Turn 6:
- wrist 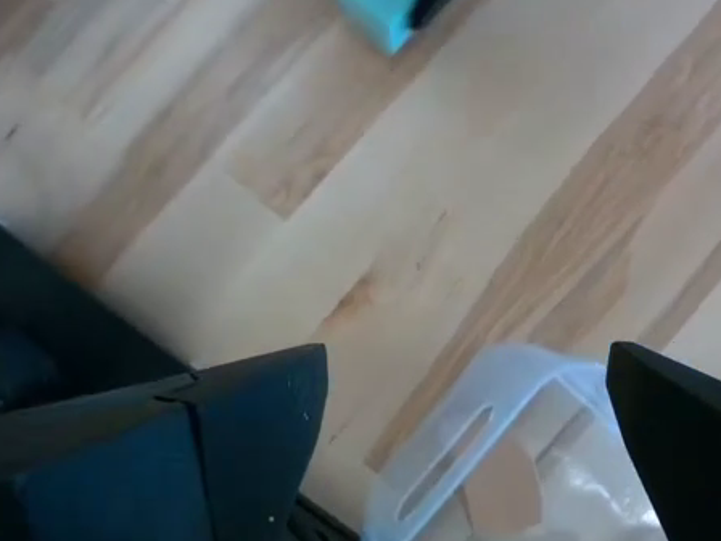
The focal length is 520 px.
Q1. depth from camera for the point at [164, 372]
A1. 0.231 meters

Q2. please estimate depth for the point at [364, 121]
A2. 0.249 meters

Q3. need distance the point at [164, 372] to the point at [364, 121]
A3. 0.143 meters

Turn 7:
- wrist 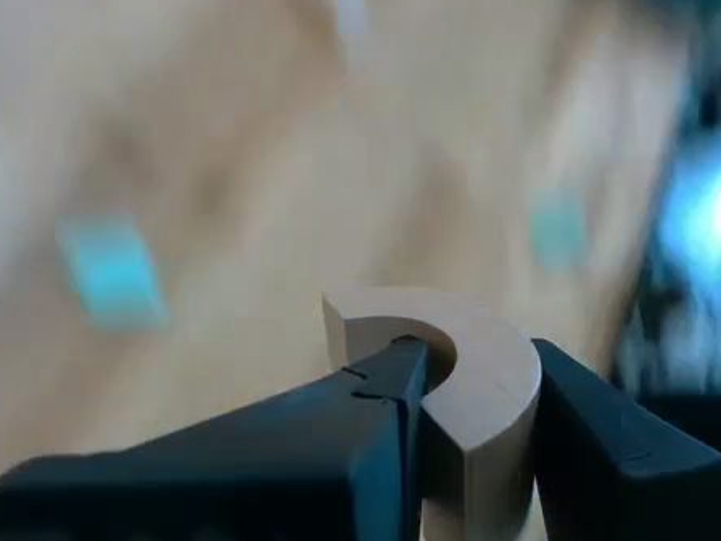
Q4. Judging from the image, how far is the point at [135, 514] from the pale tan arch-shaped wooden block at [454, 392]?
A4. 0.055 meters

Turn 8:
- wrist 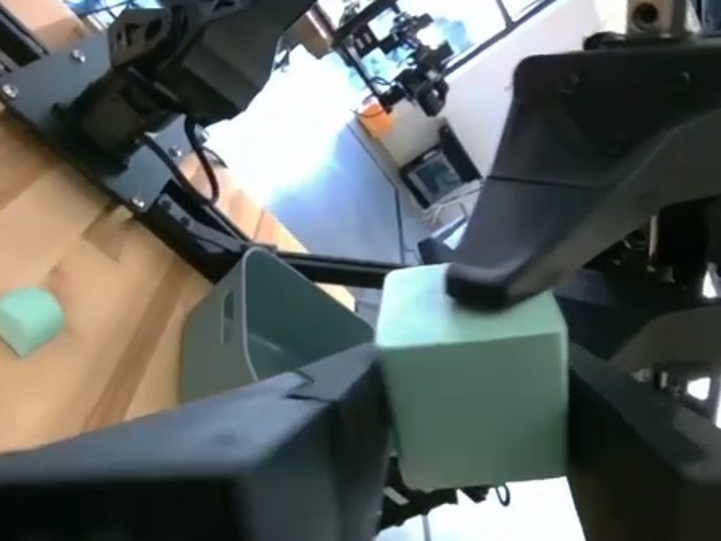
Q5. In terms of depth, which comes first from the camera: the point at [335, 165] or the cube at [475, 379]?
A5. the cube at [475, 379]

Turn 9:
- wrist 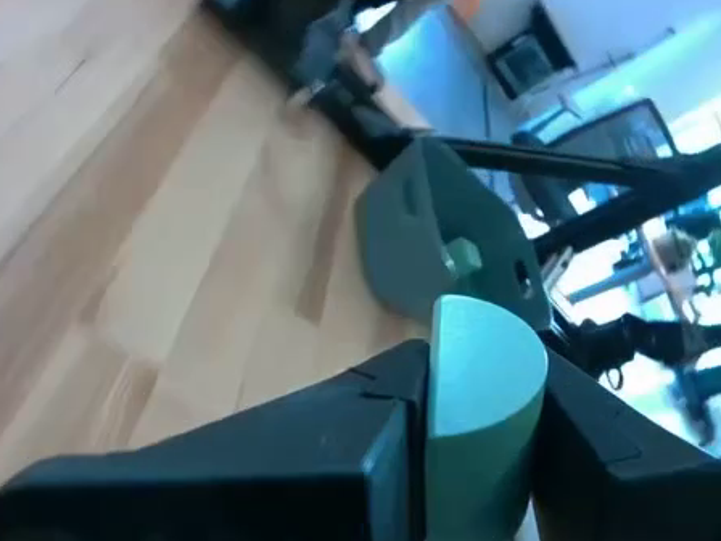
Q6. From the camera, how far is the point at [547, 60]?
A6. 4.213 meters

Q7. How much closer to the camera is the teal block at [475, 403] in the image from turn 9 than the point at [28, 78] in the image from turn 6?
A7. 0.166 meters

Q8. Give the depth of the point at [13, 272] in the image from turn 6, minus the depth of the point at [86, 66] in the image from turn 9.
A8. -0.089 meters

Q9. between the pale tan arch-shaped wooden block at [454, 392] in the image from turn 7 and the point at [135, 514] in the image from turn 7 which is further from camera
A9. the pale tan arch-shaped wooden block at [454, 392] in the image from turn 7

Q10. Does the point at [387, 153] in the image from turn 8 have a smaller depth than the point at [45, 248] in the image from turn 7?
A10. no

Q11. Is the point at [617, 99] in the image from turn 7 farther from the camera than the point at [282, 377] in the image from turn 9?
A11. yes

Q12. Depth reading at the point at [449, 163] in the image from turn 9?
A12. 0.479 meters

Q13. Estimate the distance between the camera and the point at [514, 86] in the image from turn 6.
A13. 0.251 meters

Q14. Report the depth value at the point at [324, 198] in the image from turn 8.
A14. 3.114 meters

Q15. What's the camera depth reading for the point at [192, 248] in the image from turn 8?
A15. 0.486 meters

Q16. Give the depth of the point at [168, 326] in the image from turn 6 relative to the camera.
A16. 0.253 meters

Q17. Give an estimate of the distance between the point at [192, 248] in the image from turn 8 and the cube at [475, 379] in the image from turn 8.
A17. 0.436 meters

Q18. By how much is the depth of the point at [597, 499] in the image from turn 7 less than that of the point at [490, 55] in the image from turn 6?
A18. 0.186 meters

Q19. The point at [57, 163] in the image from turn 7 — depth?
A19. 0.270 meters

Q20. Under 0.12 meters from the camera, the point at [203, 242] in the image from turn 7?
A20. no

